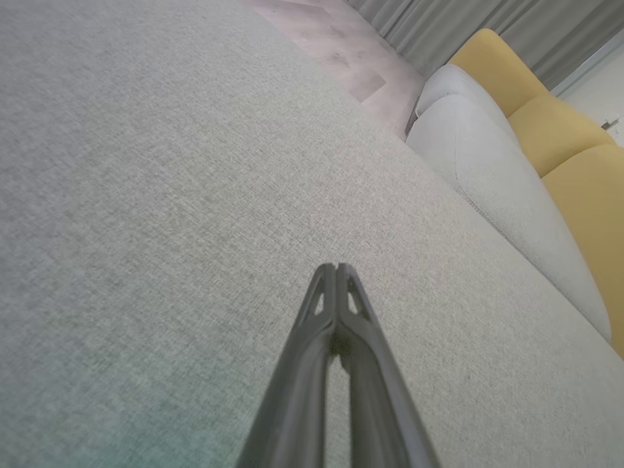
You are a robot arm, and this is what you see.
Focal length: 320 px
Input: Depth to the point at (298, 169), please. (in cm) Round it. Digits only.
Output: 21
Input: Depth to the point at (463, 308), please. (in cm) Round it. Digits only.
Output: 22
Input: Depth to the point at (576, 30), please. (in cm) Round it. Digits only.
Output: 260
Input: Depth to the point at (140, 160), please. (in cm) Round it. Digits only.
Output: 15
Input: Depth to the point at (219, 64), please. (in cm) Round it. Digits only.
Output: 24
